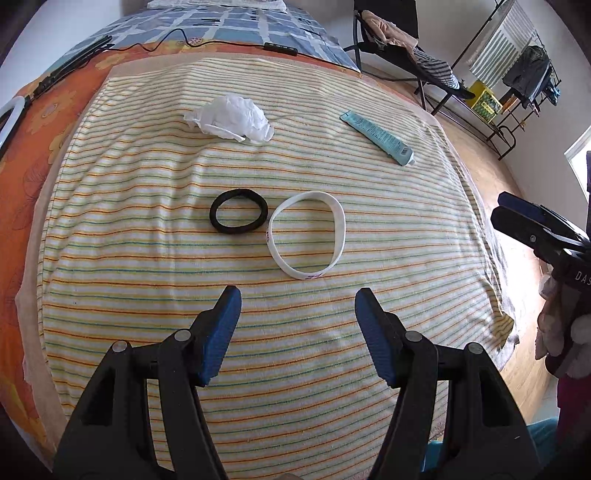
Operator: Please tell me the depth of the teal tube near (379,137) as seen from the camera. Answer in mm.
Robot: Around 248 mm.
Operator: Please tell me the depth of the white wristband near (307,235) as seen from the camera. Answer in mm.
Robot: Around 170 mm.
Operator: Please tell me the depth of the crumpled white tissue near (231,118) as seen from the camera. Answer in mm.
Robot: Around 158 mm.
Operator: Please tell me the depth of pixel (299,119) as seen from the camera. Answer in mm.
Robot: Around 223 mm.
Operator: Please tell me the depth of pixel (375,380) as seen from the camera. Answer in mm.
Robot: Around 139 mm.
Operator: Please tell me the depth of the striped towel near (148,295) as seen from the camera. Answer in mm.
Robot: Around 116 mm.
